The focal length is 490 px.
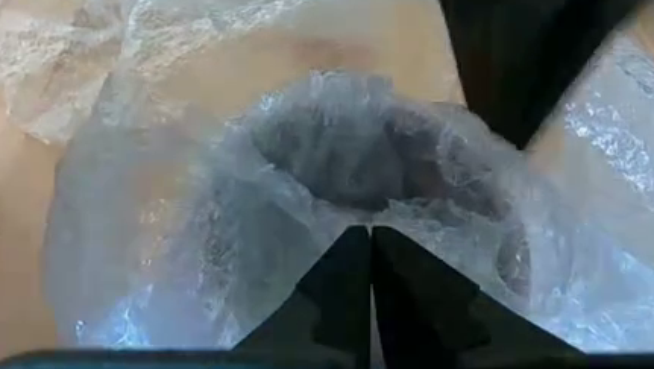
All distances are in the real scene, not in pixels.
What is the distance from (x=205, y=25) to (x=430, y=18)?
0.142 metres

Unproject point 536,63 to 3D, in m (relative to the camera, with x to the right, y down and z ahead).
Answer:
(0.057, -0.033, 0.131)

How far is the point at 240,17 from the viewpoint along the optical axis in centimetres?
28.7

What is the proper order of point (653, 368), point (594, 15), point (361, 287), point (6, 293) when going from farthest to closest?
point (6, 293)
point (594, 15)
point (361, 287)
point (653, 368)

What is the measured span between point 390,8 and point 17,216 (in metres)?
0.240

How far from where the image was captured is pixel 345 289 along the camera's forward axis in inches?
2.93

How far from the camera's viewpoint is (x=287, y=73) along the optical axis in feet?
0.887

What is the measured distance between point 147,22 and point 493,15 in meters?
0.213

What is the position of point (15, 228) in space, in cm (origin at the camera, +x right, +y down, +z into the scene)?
(-12.8, 1.8, 20.2)

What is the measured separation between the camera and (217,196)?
0.447 ft

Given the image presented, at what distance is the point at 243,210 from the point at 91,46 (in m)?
0.180

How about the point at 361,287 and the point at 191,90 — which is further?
the point at 191,90

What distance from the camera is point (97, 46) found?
259 mm

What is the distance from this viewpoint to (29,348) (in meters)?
0.179

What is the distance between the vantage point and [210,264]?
0.424 feet

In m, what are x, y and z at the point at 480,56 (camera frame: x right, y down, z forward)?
(0.041, -0.034, 0.129)

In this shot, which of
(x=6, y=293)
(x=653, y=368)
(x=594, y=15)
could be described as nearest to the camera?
(x=653, y=368)

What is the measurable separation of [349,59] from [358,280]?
8.77 inches

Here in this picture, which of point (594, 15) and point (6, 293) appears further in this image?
point (6, 293)

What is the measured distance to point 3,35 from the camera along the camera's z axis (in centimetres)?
25.5

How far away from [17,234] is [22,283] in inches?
0.86

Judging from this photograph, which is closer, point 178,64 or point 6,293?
point 6,293

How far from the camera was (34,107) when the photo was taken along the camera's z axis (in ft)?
0.769
